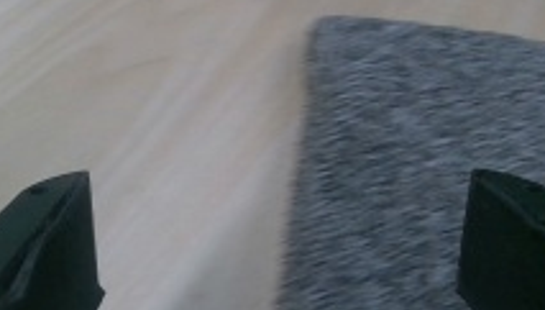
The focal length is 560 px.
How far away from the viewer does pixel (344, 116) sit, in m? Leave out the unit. 0.183
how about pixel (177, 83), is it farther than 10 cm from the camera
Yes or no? Yes.
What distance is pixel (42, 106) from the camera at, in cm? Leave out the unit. 17.3
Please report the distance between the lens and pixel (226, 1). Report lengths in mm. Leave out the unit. 211
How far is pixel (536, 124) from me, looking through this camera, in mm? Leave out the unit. 193
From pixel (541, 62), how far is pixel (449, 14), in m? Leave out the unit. 0.040
